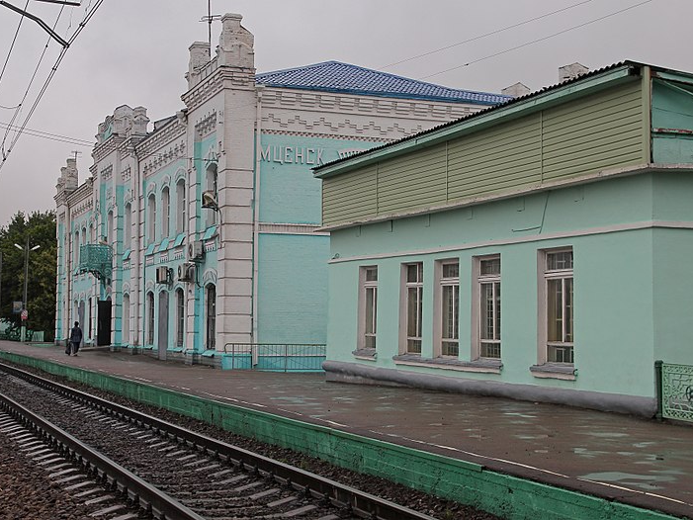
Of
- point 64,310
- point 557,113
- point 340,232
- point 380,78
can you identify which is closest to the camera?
point 557,113

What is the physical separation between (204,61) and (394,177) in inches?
607

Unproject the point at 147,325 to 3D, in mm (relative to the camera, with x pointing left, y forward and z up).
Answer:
(8351, 39009, -2763)

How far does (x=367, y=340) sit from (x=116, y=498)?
40.9 feet

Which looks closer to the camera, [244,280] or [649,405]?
[649,405]

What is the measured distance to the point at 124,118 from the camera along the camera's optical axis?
43050 mm

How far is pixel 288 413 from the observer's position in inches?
563

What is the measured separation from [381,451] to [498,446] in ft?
4.91

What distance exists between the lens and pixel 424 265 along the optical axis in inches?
745

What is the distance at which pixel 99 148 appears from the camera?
4678 centimetres

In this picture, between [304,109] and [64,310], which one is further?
[64,310]

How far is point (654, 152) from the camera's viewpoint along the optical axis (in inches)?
514

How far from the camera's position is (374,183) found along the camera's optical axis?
69.5ft

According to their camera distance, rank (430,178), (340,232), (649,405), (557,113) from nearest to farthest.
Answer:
(649,405)
(557,113)
(430,178)
(340,232)

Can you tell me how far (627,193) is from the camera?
13.5m

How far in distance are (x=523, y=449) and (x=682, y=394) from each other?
312cm

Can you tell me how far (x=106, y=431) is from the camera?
609 inches

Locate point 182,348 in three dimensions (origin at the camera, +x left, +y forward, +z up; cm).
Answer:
(602, 3403, -324)

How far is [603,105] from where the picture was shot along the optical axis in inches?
551

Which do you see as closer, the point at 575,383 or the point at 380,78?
the point at 575,383

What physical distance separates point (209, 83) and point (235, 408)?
59.9ft

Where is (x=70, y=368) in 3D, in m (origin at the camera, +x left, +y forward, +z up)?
(8.49, 28.59, -3.33)

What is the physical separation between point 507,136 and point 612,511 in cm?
1031
